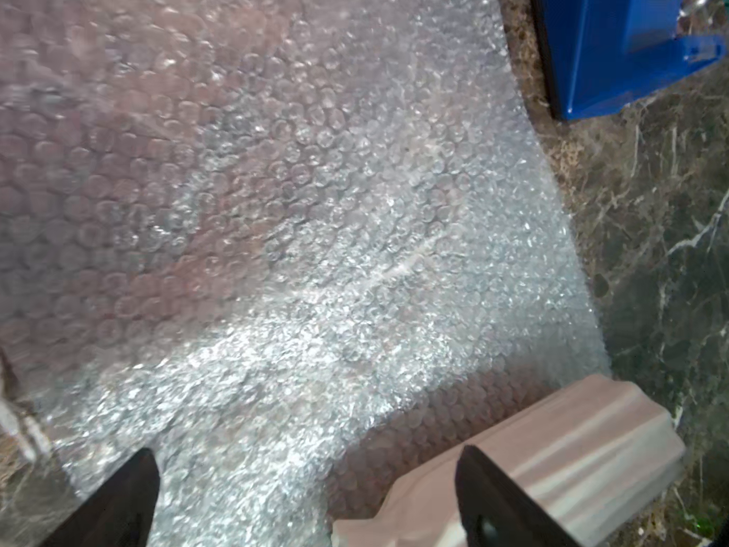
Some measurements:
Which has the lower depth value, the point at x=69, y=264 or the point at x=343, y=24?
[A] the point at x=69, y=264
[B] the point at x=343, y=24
[A]
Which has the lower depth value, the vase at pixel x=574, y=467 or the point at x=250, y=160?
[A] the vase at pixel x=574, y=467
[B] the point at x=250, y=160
[B]
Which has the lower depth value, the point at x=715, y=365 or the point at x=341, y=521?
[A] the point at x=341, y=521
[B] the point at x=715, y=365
[A]
